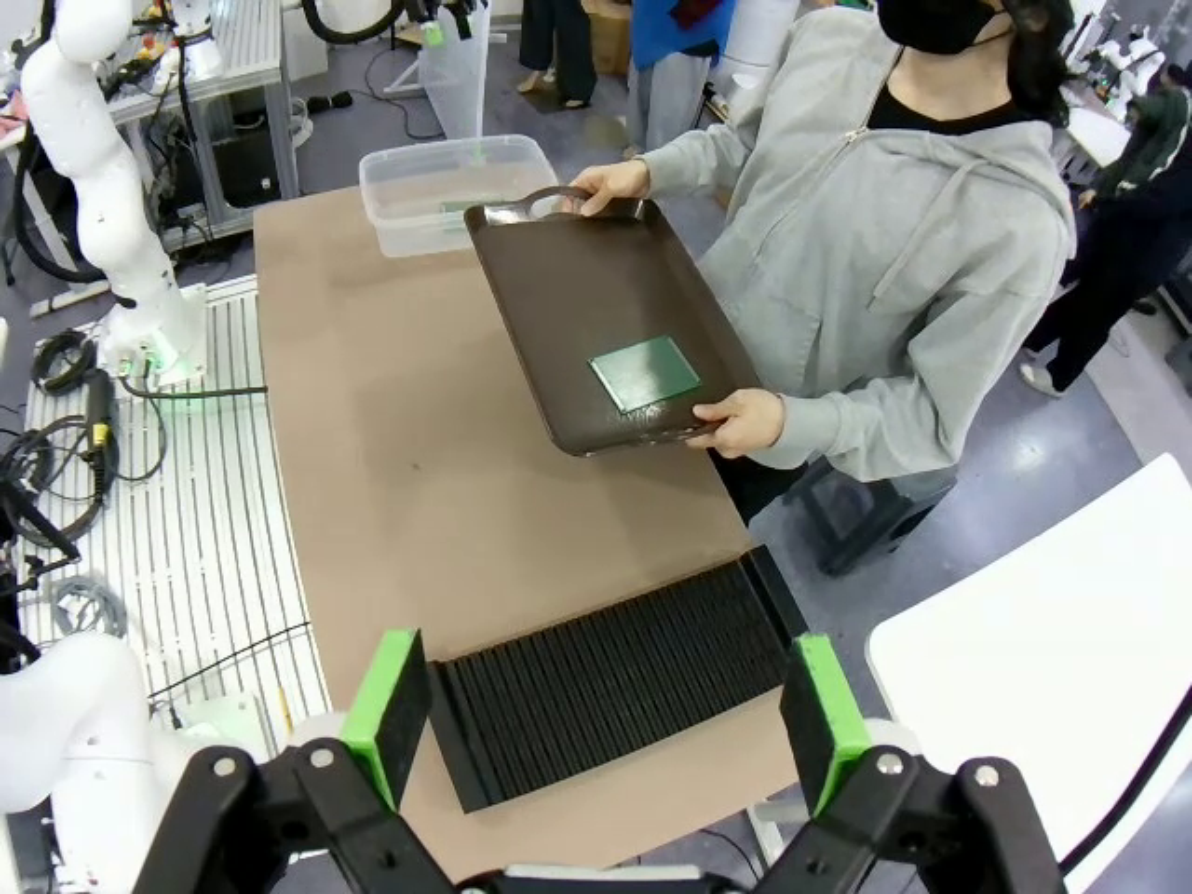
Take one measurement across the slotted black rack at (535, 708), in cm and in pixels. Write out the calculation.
Physical span ≈ 17.6 cm
Opposite edges: (596, 610), (643, 746)
Span in pixels = √((643 − 596)² + (746 − 610)²) = 144 px
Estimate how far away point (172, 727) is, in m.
0.724
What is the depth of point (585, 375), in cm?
77.0
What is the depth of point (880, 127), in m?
0.635
